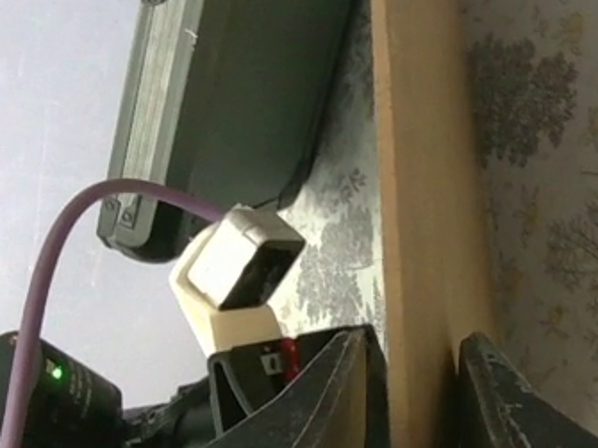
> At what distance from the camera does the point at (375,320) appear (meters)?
0.533 meters
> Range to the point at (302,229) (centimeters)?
70.7 centimeters
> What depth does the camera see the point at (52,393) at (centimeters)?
33.4 centimeters
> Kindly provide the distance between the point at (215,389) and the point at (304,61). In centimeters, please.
34.3 centimeters
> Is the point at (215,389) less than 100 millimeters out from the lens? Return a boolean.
False
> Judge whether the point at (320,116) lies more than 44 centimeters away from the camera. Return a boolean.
True
